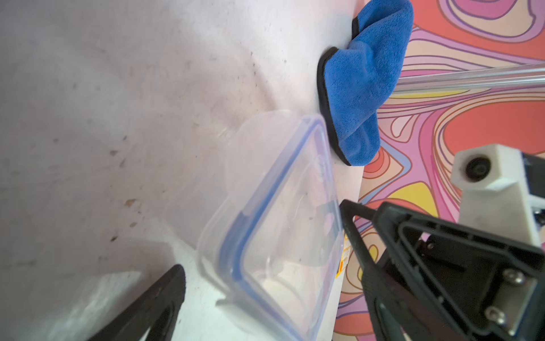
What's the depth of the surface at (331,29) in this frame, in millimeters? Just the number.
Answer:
235
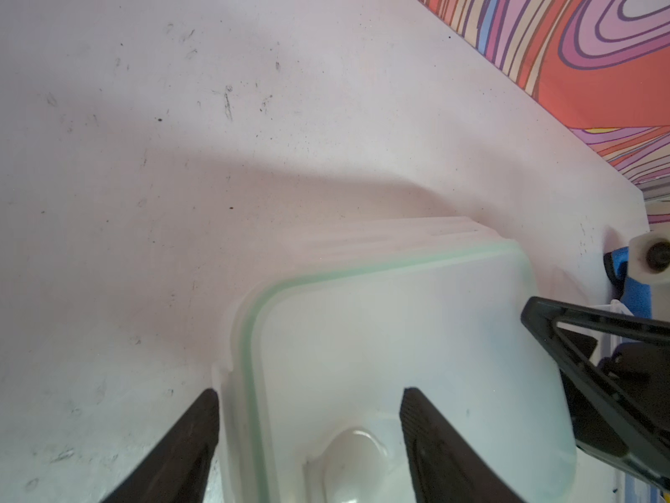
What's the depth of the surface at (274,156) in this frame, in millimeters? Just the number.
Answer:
183
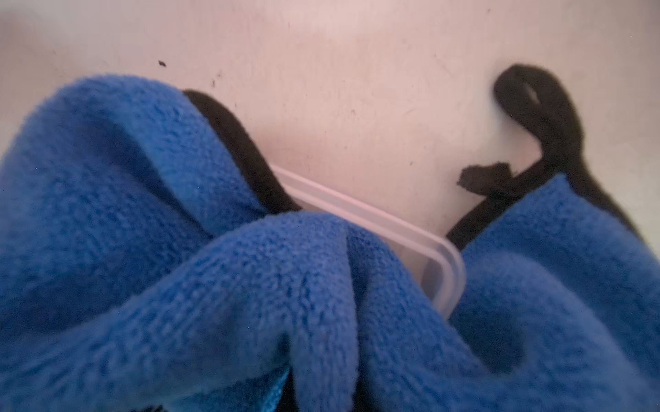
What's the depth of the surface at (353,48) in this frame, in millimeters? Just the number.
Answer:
102
